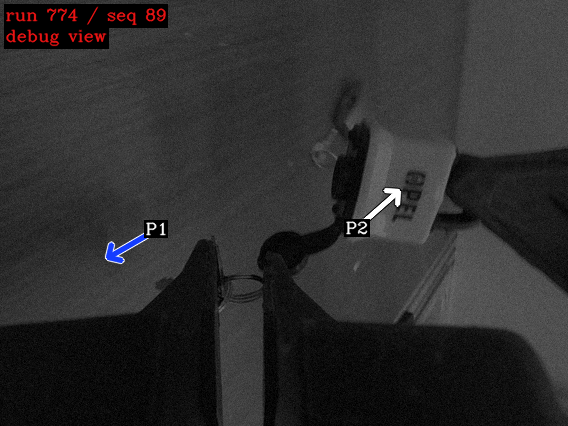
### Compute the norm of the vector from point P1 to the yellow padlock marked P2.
125 millimetres

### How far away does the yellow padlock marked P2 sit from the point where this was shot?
151 millimetres

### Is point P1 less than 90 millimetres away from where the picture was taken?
No

